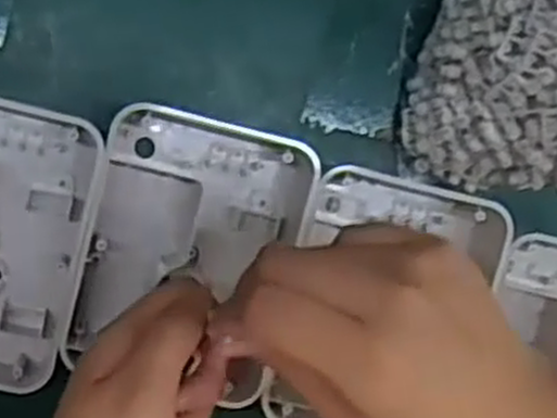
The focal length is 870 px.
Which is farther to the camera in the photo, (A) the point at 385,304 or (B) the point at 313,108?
(B) the point at 313,108

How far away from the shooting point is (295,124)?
442mm

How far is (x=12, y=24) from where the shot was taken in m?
0.404

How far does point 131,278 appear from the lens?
41.8 centimetres

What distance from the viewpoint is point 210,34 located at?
43.6cm

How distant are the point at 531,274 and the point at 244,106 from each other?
17.3 centimetres

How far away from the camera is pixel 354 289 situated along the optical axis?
27.4cm

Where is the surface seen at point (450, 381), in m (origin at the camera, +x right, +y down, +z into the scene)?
(0.052, 0.053, 0.273)

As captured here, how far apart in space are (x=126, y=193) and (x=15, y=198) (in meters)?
0.054

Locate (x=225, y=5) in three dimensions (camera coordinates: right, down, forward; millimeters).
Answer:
(-28, -102, 441)

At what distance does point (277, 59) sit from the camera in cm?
44.0

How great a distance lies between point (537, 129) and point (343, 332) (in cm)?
18.6

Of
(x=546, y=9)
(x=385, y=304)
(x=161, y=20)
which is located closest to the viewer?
(x=385, y=304)

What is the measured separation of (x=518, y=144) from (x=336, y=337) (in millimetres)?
192

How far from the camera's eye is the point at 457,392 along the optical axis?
274mm

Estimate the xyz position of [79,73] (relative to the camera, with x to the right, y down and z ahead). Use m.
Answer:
(-0.096, -0.065, 0.411)

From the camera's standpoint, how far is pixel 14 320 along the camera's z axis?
40.1cm

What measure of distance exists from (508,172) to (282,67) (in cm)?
12.2

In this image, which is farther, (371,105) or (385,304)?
(371,105)

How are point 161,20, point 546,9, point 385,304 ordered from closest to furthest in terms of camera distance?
1. point 385,304
2. point 546,9
3. point 161,20

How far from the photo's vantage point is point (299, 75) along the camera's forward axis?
17.38 inches

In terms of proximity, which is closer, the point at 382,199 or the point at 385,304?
the point at 385,304

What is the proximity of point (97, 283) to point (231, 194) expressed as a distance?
8.0 cm
